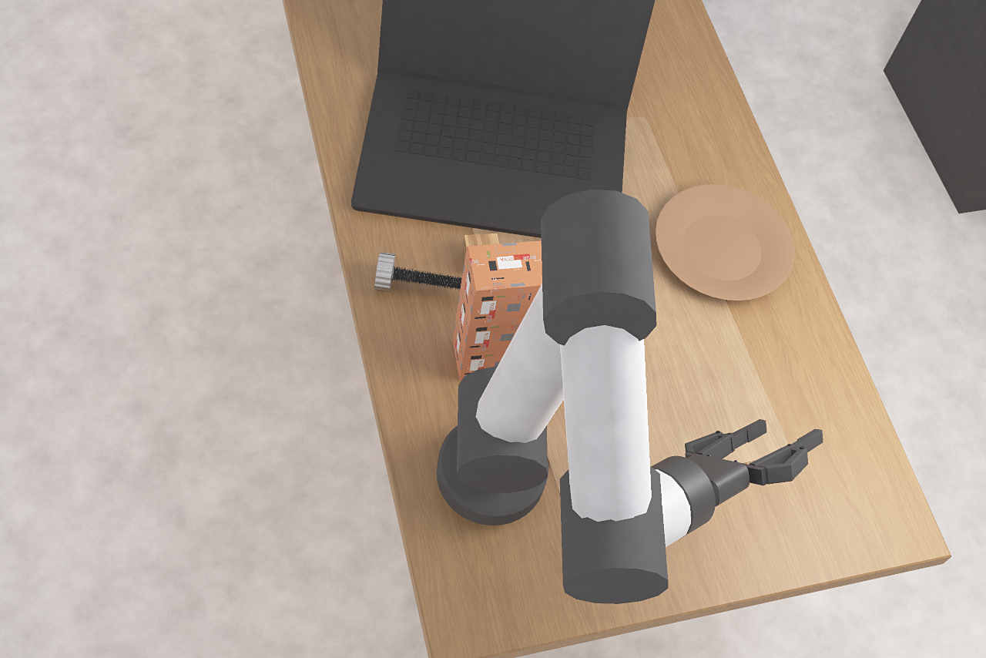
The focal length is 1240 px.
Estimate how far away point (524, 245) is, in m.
1.36
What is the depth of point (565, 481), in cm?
116.4
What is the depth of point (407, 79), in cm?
172.4
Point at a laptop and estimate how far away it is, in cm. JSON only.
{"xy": [498, 108], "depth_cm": 171.3}
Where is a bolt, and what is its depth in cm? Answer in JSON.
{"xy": [393, 273], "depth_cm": 153.3}
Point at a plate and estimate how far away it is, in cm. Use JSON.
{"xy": [725, 242], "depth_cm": 164.7}
